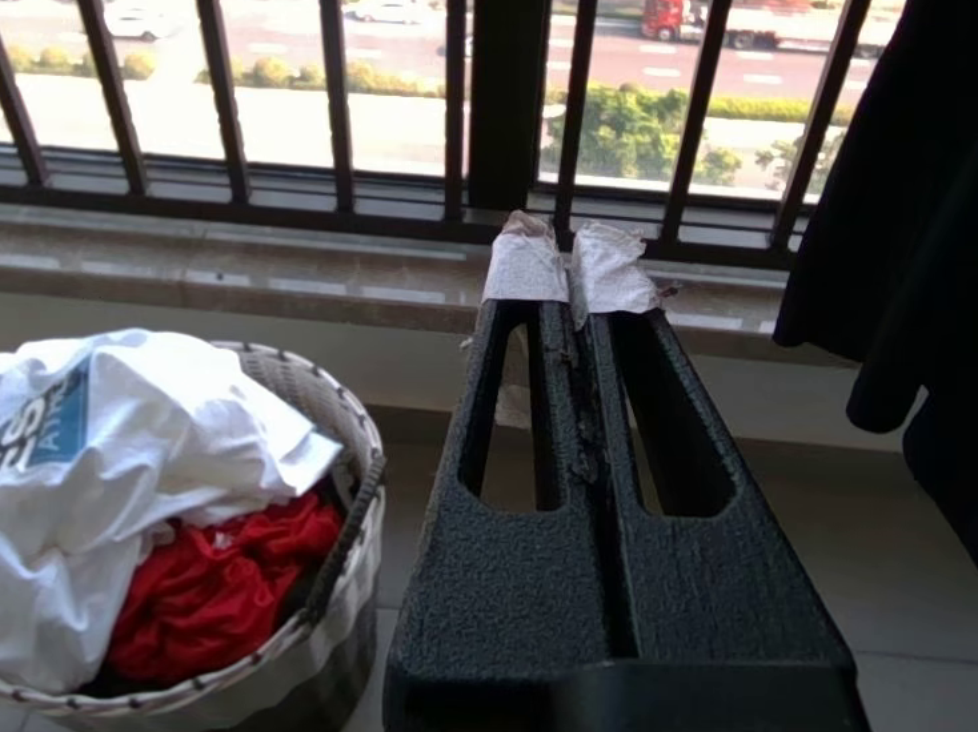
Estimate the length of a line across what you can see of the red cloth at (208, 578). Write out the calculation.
Physical size ~ 10.4 cm
Edges: (166, 545), (273, 630)
Size in the image = sqrt((273 - 166)**2 + (630 - 545)**2) = 137 px
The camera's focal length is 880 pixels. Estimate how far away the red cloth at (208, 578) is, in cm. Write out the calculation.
Distance = focal length * physical size / size in the image = 880 * 10.4 / 137 = 66.8 cm
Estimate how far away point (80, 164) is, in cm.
107.1
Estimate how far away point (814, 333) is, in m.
0.597
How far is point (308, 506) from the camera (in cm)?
74.7
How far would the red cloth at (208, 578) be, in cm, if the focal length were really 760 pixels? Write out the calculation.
Distance = focal length * physical size / size in the image = 760 * 10.4 / 137 = 57.7 cm
